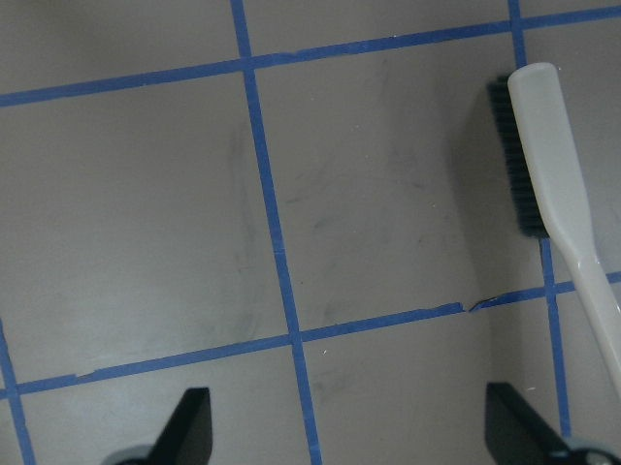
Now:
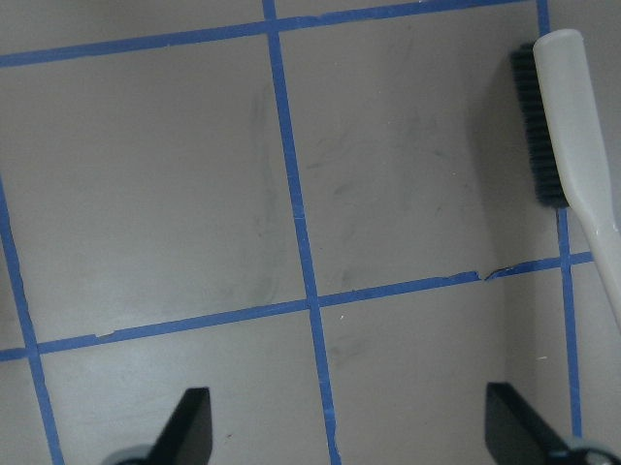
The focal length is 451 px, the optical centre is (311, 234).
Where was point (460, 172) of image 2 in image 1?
[440, 204]
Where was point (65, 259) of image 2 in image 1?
[44, 299]
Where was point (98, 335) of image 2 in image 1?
[78, 375]
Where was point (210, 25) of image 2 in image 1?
[186, 64]
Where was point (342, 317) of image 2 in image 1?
[324, 351]
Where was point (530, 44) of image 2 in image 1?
[506, 76]
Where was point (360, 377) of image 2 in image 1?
[345, 412]
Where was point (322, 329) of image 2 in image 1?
[305, 365]
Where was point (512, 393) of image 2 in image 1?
on the gripper
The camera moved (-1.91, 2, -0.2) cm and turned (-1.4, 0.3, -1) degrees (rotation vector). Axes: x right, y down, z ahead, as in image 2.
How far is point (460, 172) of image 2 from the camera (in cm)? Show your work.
Match in image 1: (440, 204)
Lens distortion: small
Corrected for the turn = (440, 204) rotated by (1.4, -0.3, 1) degrees = (438, 195)
Disparity in y = 195 - 172 = 23 px
Pixels from centre = 195 - 234 = -39 px
Depth = (focal length * move down - pixels from centre * move ahead) / disparity = (451 * 2 - (-39) * (-0.2)) / 23 = (902 - 7.8) / 23 = 894.2 / 23 = 38.9 cm
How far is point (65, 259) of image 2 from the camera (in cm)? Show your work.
Match in image 1: (44, 299)
Lens distortion: small
Corrected for the turn = (44, 299) rotated by (1.4, -0.3, 1) degrees = (41, 283)
Disparity in x = 41 - 65 = -24 px
Pixels from centre = 41 - 311 = -270 px
Depth = (focal length * move right - pixels from centre * move ahead) / disparity = (451 * (-1.91) - (-270) * (-0.2)) / (-24) = (-861.41 - 54) / (-24) = -915.41 / (-24) = 38.1 cm
